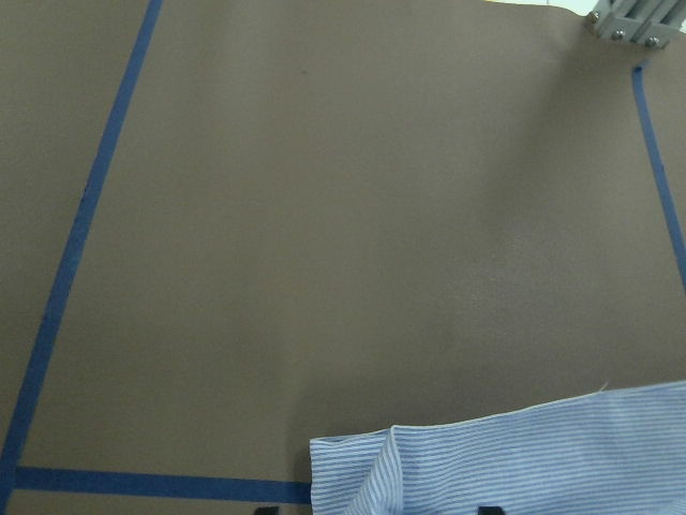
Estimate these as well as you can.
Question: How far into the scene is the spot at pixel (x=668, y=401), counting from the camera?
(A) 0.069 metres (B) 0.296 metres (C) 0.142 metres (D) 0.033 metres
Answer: (B)

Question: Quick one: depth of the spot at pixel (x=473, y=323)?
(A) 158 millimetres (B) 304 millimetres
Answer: (B)

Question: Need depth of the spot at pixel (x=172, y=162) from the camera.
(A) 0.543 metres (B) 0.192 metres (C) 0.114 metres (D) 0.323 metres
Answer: (D)

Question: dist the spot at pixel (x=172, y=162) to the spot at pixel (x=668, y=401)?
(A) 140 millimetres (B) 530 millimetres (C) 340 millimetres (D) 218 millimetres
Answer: (C)

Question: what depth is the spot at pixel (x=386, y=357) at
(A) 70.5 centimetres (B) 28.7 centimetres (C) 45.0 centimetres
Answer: (B)

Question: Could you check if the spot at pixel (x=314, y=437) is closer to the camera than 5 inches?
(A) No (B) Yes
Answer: (A)

